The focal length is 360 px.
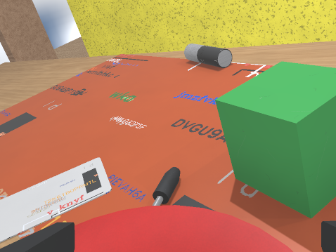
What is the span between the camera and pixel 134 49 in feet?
3.024

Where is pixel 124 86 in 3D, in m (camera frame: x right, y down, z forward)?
(-0.053, -0.048, 0.435)

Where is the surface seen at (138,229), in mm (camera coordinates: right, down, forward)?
(-15, 53, 185)

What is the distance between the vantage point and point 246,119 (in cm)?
17.9

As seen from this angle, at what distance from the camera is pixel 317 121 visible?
0.521 ft

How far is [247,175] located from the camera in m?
0.205

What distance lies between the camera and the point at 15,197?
0.904 feet

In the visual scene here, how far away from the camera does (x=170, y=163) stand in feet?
0.838

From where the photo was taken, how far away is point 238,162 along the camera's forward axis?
0.676 feet

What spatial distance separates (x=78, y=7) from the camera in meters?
0.964

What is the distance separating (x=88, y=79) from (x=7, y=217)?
0.285 metres

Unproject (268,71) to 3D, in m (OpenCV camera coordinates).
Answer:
(0.059, -0.032, 0.207)

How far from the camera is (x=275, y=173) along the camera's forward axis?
0.181 metres
